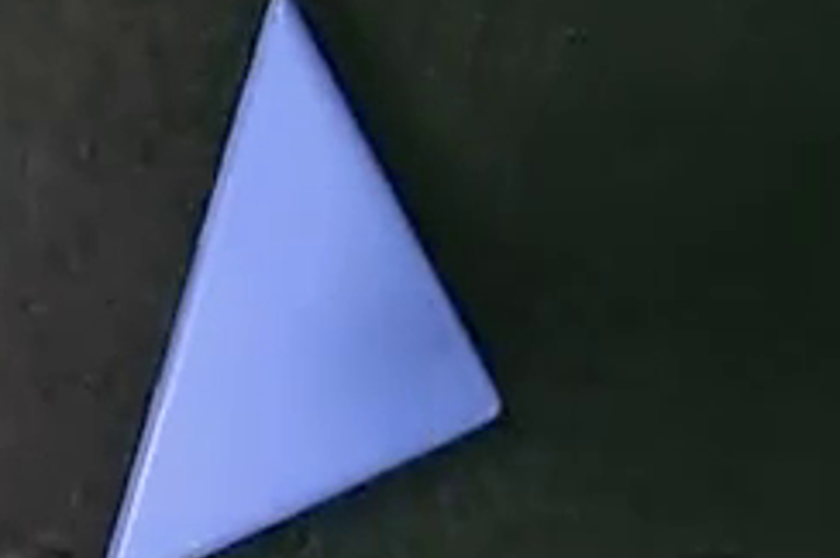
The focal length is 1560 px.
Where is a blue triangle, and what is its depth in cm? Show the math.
Pixel: (325, 366)
Edges: (183, 293), (491, 381)
Span in pixels = √((491 - 183)² + (381 - 293)²) = 320 px
Physical span ≈ 3.3 cm
Distance from the camera = focal length × physical span / span in pixels = 1560 × 3.3 / 320 = 16.1 cm
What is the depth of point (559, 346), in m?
0.166
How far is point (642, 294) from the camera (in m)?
0.164
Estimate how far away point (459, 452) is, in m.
0.169
